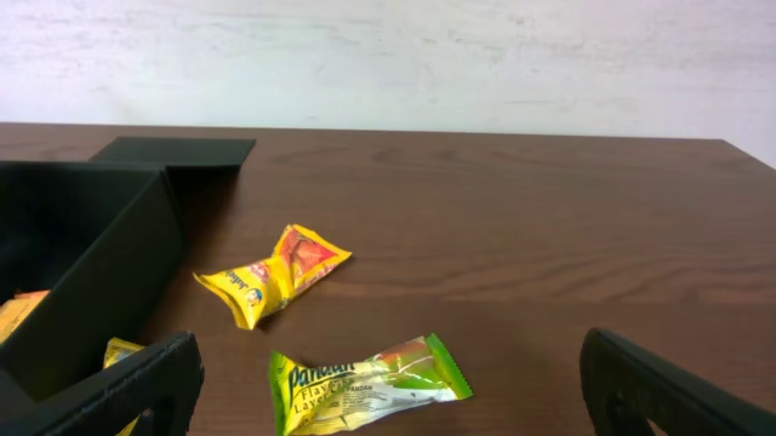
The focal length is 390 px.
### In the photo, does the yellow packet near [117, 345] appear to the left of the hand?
Yes.

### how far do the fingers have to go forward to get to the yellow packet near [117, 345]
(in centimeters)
Approx. 11.9 cm.

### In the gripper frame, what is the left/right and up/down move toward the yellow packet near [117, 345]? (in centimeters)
Left: 17.2 cm, down: 10.8 cm.

